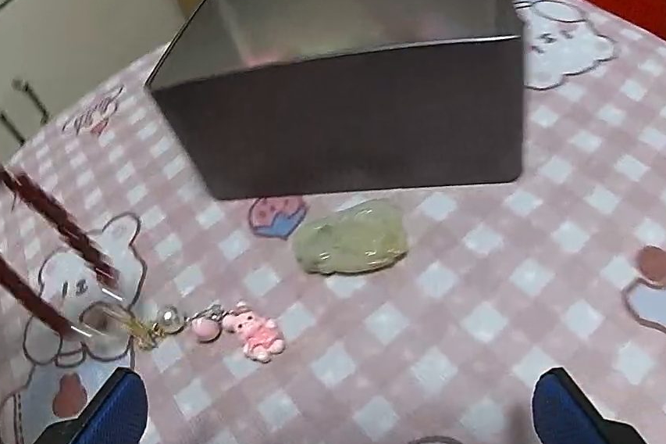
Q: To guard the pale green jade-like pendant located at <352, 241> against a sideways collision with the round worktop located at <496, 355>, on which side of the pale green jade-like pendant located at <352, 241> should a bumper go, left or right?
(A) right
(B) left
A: (A) right
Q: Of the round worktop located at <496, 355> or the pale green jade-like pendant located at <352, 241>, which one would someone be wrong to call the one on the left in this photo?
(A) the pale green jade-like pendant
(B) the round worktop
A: (B) the round worktop
